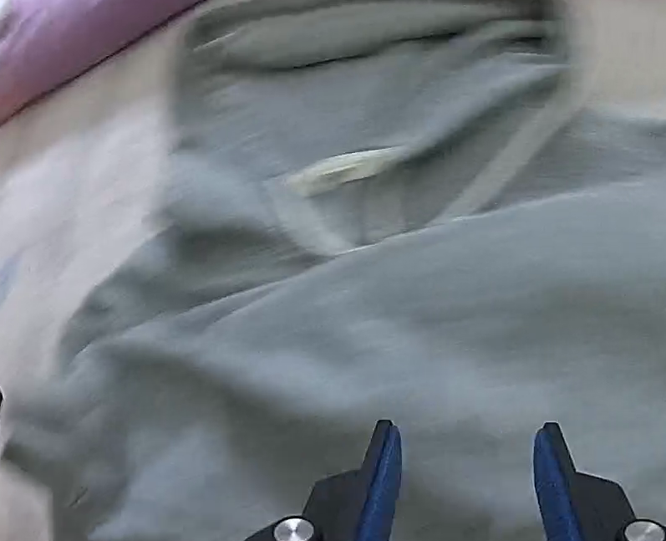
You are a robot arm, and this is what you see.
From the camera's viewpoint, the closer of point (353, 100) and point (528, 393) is point (528, 393).
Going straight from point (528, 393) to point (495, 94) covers 182 mm.
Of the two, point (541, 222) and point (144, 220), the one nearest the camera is point (541, 222).
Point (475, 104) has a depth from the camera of 289 mm.
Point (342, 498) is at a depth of 95 mm.
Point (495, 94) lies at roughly 285 mm from the camera.
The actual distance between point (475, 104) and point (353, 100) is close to 86 mm.
